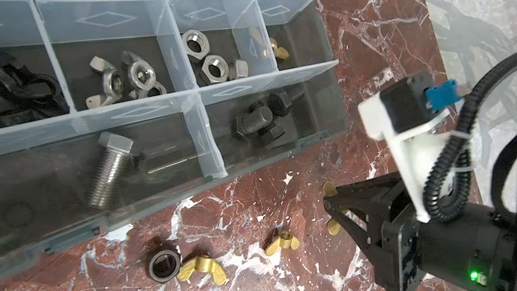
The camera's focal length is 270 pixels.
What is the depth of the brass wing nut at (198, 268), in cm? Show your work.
Real size ~ 3.6 cm
Endpoints: (181, 266), (225, 271)
Size in pixels = sqrt((225 - 181)**2 + (271 - 266)**2) = 44 px
Distance = focal length * real size / size in pixels = 270 * 3.6 / 44 = 22.1 cm
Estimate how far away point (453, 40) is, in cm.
54.3
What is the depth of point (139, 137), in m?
0.22
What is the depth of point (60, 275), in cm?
18.8
